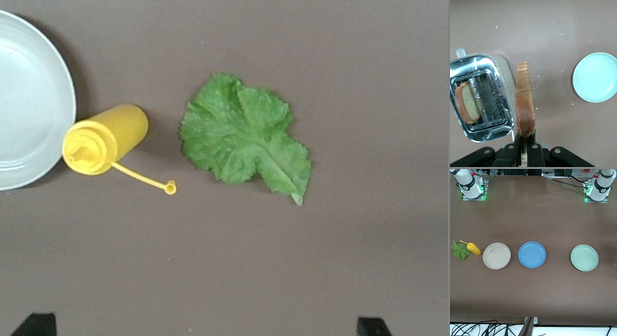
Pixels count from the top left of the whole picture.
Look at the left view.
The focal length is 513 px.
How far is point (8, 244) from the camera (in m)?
0.607
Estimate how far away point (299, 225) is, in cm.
59.5
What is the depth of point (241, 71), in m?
0.561
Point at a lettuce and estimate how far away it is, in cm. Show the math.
Position in the image: (245, 134)
Endpoints: (184, 114), (309, 156)
Apparent span = √((309 - 184)² + (156 - 114)²) = 132 px
True span ≈ 14.6 cm
Depth = focal length × true span / apparent span = 513 × 14.6 / 132 = 56.7 cm
